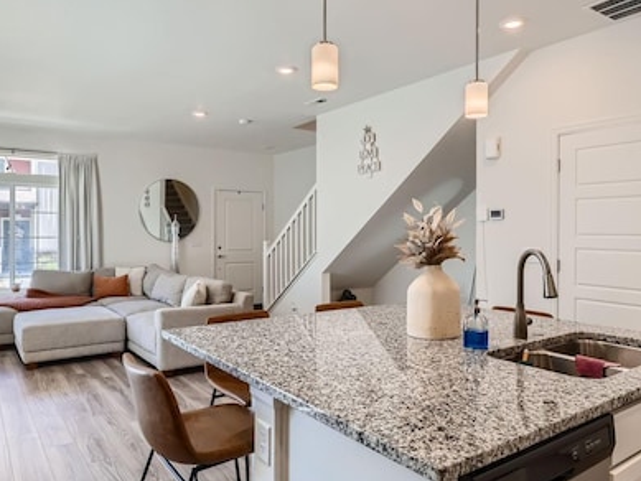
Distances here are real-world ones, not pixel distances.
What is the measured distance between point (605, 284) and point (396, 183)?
6.43 feet

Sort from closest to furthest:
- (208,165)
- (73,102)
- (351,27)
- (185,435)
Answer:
(185,435) < (351,27) < (73,102) < (208,165)

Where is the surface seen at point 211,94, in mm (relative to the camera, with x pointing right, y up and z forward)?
(-1059, 1411, 4855)

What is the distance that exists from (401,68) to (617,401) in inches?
131

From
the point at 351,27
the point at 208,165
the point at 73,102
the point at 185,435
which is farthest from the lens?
the point at 208,165

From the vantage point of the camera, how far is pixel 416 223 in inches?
80.9

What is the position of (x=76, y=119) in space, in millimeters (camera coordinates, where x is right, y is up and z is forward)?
(-2894, 1435, 5889)

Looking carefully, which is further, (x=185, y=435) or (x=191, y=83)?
(x=191, y=83)

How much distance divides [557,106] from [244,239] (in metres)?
5.69

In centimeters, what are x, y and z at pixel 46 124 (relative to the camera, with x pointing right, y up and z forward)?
(-341, 145, 617)

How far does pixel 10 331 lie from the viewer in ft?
18.0

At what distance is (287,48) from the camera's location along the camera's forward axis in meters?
3.65

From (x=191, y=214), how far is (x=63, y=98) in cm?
314

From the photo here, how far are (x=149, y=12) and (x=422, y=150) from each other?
2.51 m

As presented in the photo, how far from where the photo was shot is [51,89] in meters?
4.63

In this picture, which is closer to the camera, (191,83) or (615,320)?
(615,320)

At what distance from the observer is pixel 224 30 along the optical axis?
3.30 meters

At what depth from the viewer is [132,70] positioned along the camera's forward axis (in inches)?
161

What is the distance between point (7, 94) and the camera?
4.77 meters

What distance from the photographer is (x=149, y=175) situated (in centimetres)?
747

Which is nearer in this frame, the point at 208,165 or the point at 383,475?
the point at 383,475

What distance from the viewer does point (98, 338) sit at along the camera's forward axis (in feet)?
16.8

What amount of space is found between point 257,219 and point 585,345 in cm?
682
